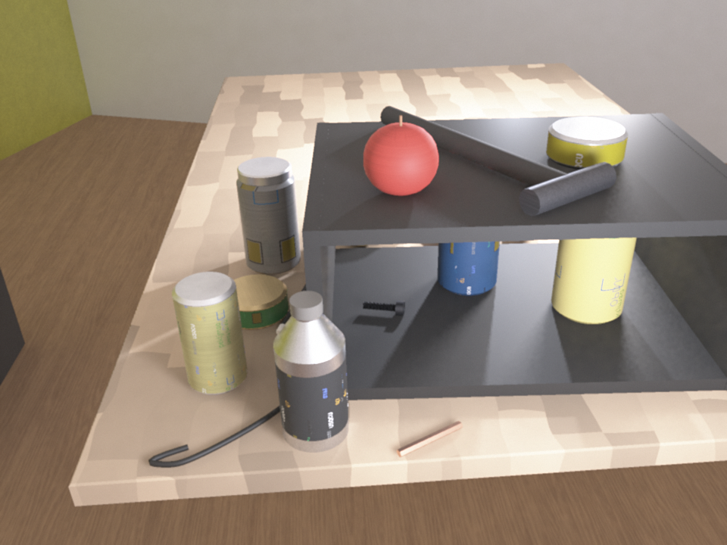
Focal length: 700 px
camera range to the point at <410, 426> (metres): 0.720
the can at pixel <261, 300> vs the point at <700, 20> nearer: can at pixel <261, 300>
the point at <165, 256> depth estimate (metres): 1.047
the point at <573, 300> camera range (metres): 0.830
